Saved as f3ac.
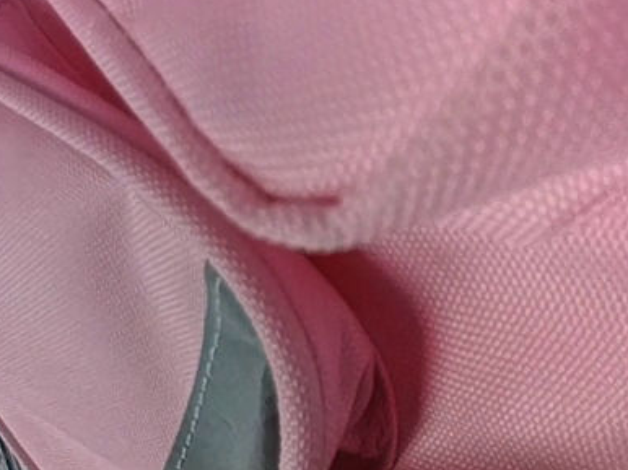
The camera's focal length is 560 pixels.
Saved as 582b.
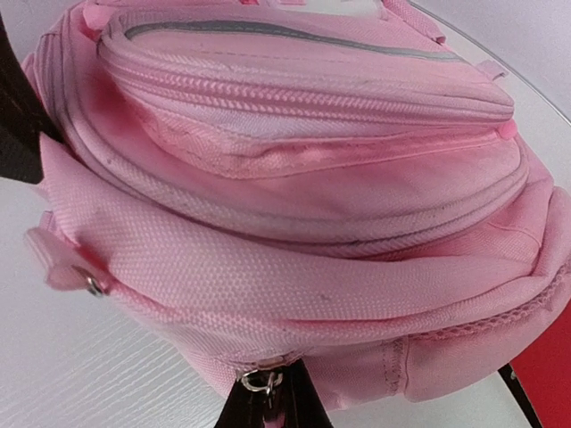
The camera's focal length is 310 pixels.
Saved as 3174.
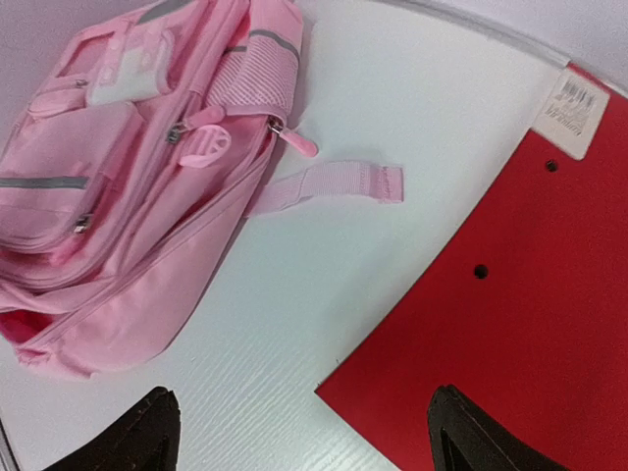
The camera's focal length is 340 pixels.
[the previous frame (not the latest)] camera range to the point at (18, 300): 176 mm.
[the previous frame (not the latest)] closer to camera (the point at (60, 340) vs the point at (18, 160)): The point at (18, 160).
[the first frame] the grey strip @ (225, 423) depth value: 78 mm.
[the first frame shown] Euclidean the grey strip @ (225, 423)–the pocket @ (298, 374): 17 mm.
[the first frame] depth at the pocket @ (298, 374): 69 mm.
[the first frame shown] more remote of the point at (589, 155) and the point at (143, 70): The point at (143, 70).
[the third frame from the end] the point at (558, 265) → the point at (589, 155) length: 16 mm.
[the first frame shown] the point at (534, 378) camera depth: 71 mm.
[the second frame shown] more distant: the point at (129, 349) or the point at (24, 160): The point at (129, 349).
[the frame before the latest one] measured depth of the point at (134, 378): 157 mm.
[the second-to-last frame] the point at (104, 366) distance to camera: 160 mm.
